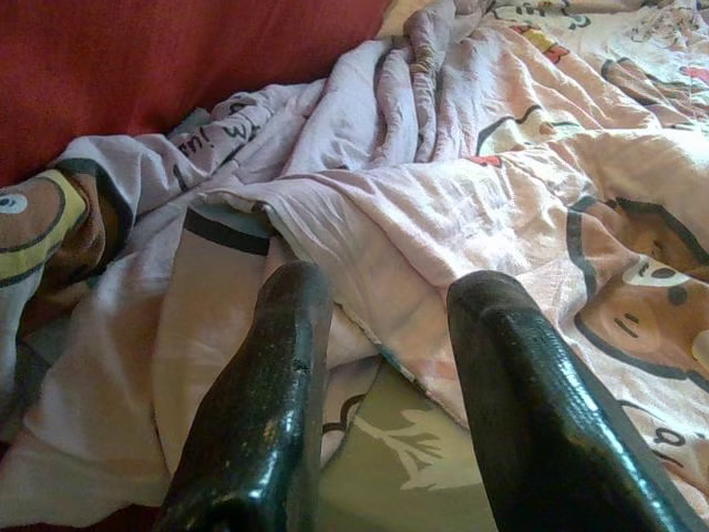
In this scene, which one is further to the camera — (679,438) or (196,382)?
(679,438)

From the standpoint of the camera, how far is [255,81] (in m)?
0.393

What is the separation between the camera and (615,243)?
331 millimetres

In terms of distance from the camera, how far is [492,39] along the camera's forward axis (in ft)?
2.180

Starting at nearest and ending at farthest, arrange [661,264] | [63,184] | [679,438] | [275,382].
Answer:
[275,382]
[63,184]
[679,438]
[661,264]

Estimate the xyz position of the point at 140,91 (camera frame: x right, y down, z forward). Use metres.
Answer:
(-0.126, -0.103, 0.261)

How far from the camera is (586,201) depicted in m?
0.375

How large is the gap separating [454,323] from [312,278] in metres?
0.033

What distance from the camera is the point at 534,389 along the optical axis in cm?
6.0

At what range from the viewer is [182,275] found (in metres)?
0.225

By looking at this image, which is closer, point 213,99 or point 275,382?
point 275,382

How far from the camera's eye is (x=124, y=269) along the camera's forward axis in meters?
0.241

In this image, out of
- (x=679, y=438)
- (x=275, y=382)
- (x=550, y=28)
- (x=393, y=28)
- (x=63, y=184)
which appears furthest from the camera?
(x=550, y=28)

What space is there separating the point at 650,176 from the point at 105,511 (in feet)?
1.517

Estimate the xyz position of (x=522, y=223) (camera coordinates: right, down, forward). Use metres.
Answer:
(0.130, -0.033, 0.340)

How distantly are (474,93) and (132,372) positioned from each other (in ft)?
1.590

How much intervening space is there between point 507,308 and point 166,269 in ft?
0.700

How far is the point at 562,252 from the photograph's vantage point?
0.330 m

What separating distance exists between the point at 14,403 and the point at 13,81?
15.5cm

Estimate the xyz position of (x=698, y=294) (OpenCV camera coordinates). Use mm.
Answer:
(256, 21, 323)

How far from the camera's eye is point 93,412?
0.708 feet

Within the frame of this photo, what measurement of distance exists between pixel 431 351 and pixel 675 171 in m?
0.278

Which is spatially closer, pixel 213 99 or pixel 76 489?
pixel 76 489
